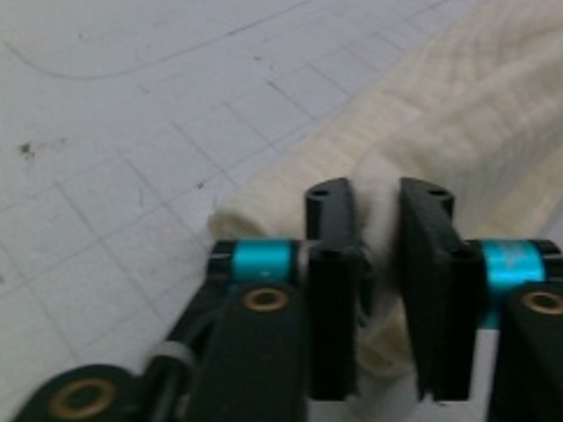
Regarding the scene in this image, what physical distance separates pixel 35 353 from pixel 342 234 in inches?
3.18

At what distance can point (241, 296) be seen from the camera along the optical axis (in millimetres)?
70

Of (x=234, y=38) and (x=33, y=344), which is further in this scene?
(x=234, y=38)

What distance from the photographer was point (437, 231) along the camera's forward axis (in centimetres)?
8.1

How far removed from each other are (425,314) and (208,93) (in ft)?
0.406

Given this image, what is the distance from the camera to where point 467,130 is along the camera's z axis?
4.76 inches

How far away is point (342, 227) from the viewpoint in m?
0.083

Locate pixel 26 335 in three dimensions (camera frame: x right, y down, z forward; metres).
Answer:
(-0.058, 0.029, 0.121)

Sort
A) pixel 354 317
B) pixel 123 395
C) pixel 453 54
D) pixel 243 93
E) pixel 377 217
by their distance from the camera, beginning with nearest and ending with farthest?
pixel 123 395 → pixel 354 317 → pixel 377 217 → pixel 453 54 → pixel 243 93

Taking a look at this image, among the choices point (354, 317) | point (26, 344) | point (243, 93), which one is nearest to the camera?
point (354, 317)

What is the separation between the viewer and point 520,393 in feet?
0.203

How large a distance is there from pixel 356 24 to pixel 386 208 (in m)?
0.139

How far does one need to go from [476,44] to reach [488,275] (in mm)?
112

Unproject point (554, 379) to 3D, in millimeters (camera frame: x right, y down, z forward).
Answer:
(30, 19, 53)

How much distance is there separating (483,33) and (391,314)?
0.113 meters

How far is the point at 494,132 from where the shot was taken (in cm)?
12.3

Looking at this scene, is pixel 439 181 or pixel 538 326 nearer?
pixel 538 326

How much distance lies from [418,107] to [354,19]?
0.097m

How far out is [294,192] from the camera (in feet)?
0.386

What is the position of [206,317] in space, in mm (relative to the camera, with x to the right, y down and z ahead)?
(-11, 15, 74)

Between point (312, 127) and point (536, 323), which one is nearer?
point (536, 323)

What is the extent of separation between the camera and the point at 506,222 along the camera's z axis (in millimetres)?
140

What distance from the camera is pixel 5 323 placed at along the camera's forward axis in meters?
0.123
